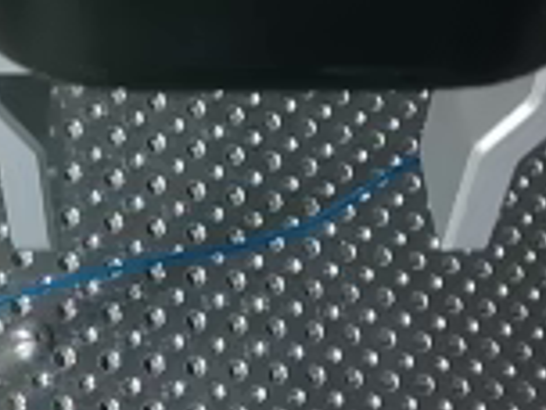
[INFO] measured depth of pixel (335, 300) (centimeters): 51.3
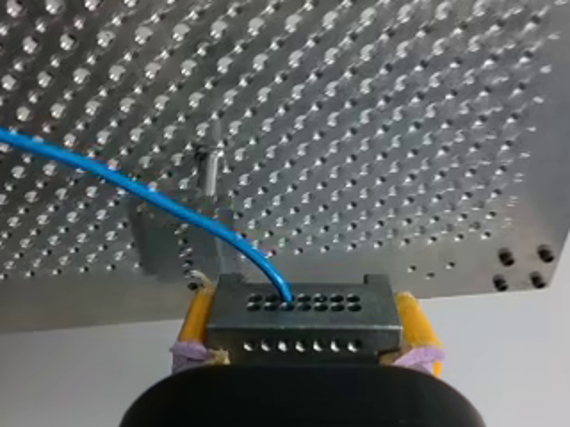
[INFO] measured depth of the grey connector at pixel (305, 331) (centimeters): 11.3
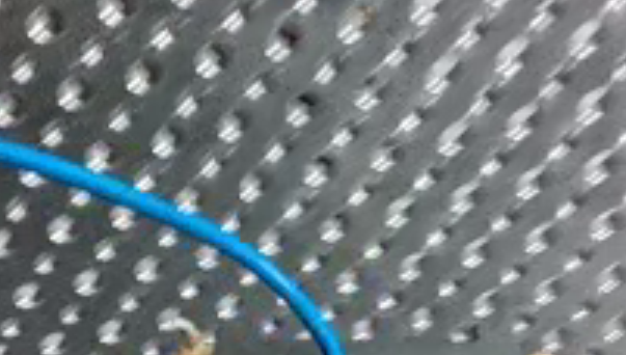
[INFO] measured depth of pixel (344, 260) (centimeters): 28.9
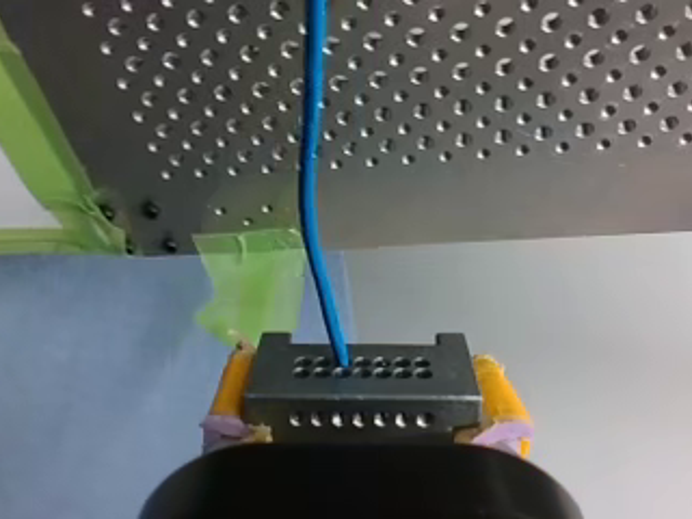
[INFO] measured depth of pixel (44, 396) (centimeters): 60.0
